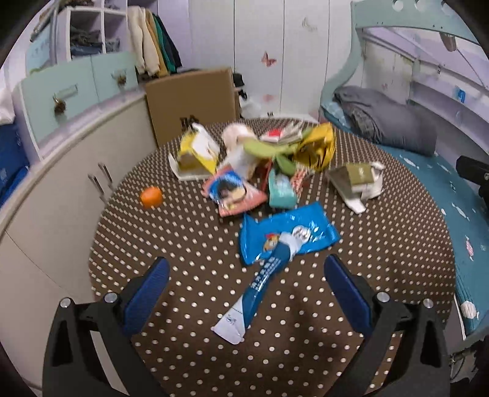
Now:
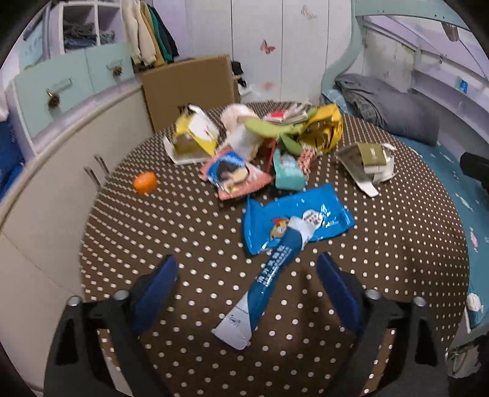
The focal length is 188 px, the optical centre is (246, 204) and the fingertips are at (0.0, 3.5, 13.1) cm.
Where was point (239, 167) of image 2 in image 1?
[238, 187]
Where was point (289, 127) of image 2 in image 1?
[285, 148]
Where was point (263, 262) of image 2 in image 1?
[256, 271]
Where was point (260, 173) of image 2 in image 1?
[256, 192]
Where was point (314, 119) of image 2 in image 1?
[308, 140]
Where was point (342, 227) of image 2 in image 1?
[328, 241]
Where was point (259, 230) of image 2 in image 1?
[253, 243]
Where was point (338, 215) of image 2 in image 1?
[324, 231]
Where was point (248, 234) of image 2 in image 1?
[244, 246]
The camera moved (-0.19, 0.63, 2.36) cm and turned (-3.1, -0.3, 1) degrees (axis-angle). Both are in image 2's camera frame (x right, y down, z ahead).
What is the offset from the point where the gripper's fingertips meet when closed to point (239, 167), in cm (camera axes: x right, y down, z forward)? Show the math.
Match in image 1: (238, 187)
Lens distortion: small
Corrected for the turn = (238, 187) rotated by (3.1, 0.3, -1) degrees = (239, 177)
Parallax in y = 177 - 167 = 10 px
Pixels from centre = 177 - 204 = -27 px
Depth = (focal length * move down - pixels from centre * move ahead) / parallax = (188 * 0.63 - (-27) * 2.36) / 10 = (118.44 - (-63.72)) / 10 = 182.16 / 10 = 18.2 cm
Right of the camera = (x - centre x) * depth / focal length = (239 - 246) * 18.2 / 188 = -0.7 cm
Down from the camera = (y - centre y) * depth / focal length = (167 - 204) * 18.2 / 188 = -3.6 cm
Offset = (right, down, depth) - fingertips = (-0.7, -3.6, 18.2) - (0.0, 3.5, 13.1) = (-0.7, -7.1, 5.1) cm
Would closing now pinch that exact spot? no
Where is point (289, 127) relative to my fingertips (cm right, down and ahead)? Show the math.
Match in image 1: (285, 148)
Lens distortion: small
Corrected for the turn = (285, 148) rotated by (3.1, 0.3, -1) degrees = (286, 136)
Parallax in y = 136 - 127 = 9 px, too small to triangulate
Depth: about 24.4 cm
Right of the camera: about 6.1 cm
Down from the camera: about -10.7 cm
Offset = (right, down, depth) - fingertips = (6.1, -10.7, 24.4) - (0.0, 3.5, 13.1) = (6.1, -14.2, 11.3) cm
Would closing now pinch that exact spot? no
